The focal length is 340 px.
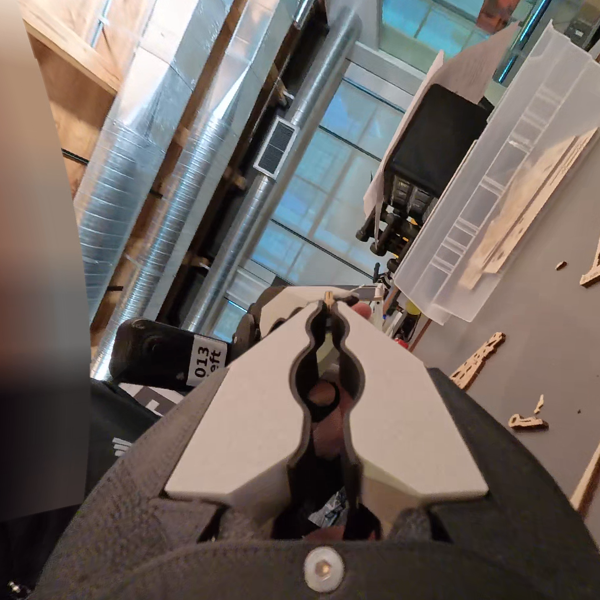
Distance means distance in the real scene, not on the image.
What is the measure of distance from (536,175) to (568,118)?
0.177 feet

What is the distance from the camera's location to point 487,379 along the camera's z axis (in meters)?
0.25

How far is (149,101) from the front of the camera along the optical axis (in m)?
2.69

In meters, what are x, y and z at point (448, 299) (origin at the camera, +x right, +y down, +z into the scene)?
(0.170, 0.002, 0.374)

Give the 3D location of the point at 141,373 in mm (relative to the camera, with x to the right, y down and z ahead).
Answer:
(-105, 52, 232)

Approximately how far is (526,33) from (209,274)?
4.95m

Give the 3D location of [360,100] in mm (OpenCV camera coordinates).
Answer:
(916, -2828, 5203)

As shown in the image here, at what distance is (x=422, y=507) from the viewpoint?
0.06m

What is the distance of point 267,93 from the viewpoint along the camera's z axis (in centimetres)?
437.6

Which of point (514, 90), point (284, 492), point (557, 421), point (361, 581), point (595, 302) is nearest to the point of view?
point (361, 581)

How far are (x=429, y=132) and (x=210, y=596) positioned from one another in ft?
2.37

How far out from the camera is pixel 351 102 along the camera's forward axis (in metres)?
5.23

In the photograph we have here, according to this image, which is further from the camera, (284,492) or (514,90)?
(514,90)

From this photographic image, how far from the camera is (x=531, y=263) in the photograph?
0.31m

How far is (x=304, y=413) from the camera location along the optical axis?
3.06 inches

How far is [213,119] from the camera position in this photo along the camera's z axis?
11.137 feet

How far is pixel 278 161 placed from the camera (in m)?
4.60

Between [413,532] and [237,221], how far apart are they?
192.29 inches

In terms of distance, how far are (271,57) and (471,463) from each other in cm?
419.6

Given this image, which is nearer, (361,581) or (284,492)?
(361,581)

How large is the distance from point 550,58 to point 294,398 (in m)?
0.43

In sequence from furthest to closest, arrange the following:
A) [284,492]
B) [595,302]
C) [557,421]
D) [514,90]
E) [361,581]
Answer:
1. [514,90]
2. [595,302]
3. [557,421]
4. [284,492]
5. [361,581]
